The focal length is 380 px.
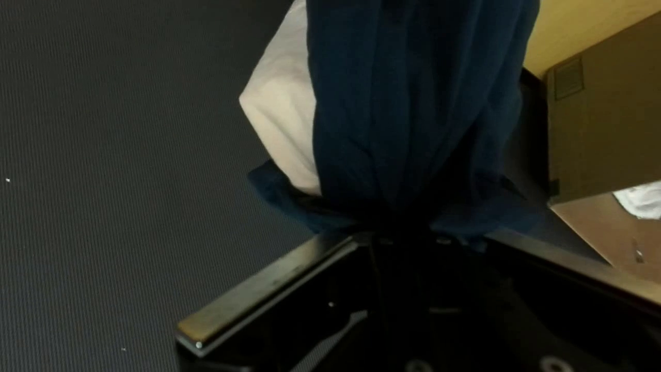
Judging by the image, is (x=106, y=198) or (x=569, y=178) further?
(x=569, y=178)

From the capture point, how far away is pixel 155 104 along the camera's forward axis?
37.3cm

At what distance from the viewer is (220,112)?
0.396m

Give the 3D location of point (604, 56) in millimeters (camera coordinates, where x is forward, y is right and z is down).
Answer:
(514, 371, -176)

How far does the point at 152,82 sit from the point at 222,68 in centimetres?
7.3

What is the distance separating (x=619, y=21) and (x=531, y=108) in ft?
0.485

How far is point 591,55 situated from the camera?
53.4 cm

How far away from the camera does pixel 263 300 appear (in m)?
0.095

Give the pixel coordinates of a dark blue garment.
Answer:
[408,103]

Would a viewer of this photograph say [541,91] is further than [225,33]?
Yes

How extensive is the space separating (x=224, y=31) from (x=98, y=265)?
0.270 m

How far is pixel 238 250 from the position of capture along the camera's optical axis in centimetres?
37.1

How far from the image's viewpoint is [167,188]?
1.180 ft

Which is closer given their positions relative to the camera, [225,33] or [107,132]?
[107,132]

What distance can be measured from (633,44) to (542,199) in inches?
8.98

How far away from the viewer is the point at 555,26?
0.540m

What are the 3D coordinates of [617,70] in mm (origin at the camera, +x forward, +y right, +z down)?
(483, 366, -148)

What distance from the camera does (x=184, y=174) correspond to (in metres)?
0.368
